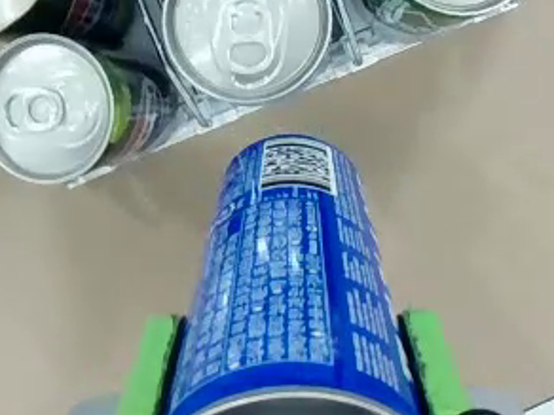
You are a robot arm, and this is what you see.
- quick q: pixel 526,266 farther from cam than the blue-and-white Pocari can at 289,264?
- yes
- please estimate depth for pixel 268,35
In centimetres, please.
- around 20.3 centimeters
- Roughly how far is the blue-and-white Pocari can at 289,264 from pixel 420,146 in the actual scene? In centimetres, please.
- around 22.1 centimeters
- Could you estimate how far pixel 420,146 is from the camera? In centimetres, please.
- around 34.7 centimeters
